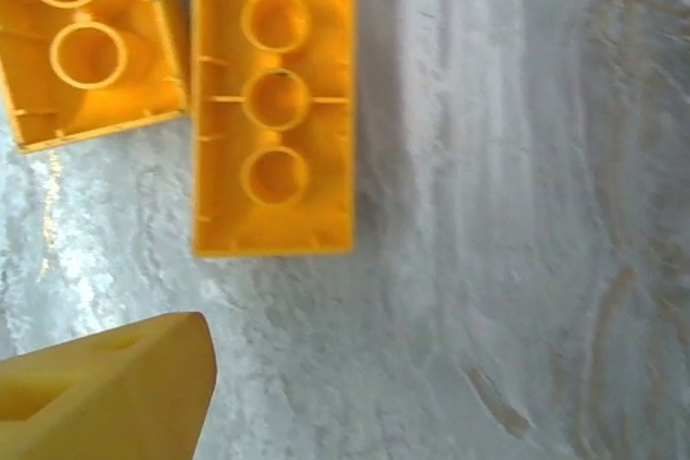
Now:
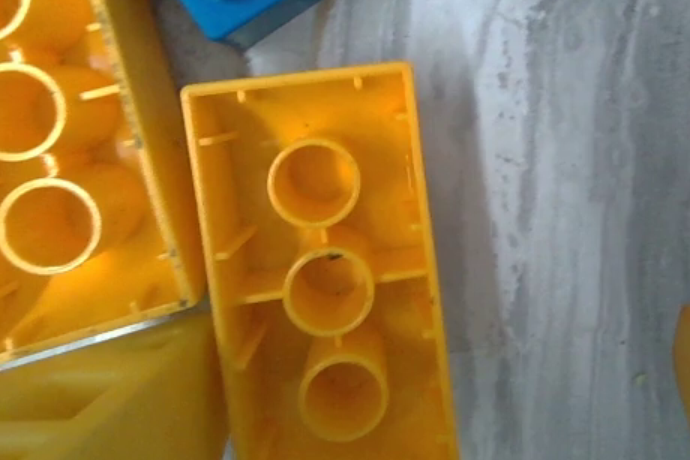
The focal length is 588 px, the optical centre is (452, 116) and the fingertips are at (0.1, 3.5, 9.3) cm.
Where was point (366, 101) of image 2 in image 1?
out of view
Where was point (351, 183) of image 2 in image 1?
[303, 26]
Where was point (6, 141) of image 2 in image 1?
out of view
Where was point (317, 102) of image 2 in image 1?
out of view
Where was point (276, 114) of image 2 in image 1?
out of view
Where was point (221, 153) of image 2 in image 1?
out of view
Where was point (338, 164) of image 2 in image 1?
[293, 16]
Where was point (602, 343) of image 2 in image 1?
[509, 151]
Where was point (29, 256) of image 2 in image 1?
[73, 76]
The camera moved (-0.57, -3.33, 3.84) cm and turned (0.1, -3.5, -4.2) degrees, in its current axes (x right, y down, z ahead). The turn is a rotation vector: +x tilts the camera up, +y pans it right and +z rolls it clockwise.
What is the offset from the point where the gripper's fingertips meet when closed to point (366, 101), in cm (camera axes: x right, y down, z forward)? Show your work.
Same point in image 1: out of view, so can't triangulate
Depth by eye ≈ 9.3 cm
Right of the camera = (x - centre x) × depth / focal length = (366 - 452) × 9.3 / 588 = -1.4 cm
Down from the camera = (y - centre y) × depth / focal length = (101 - 116) × 9.3 / 588 = -0.2 cm
From the fingertips = (right, down, depth) - fingertips = (-1.4, -0.2, 9.3) - (0.1, 3.5, 9.3) = (-1.5, -3.7, 0.0) cm
Is that point where the fingertips would close? no
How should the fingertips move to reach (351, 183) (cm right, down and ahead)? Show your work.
Same point in image 1: (303, 26)
Lens distortion: small
Corrected for the turn = (303, 26) rotated by (-0.1, 3.5, 4.2) degrees = (348, 19)
Shift in y = 19 - 183 = -164 px
Pixels from centre = 19 - 116 = -97 px
Depth = (focal length × move down - pixels from centre × move ahead) / shift = (588 × (-3.33) - (-97) × 3.84) / (-164) = (-1958.04 - (-372.48)) / (-164) = -1585.56 / (-164) = 9.7 cm
Right of the camera = (x - centre x) × depth / focal length = (351 - 452) × 9.7 / 588 = -1.7 cm
Down from the camera = (y - centre y) × depth / focal length = (183 - 116) × 9.7 / 588 = 1.1 cm
From the fingertips = (right, down, depth) - fingertips = (-1.7, 1.1, 9.7) - (0.1, 3.5, 9.3) = (-1.8, -2.4, 0.4) cm
Is that point where the fingertips would close? no
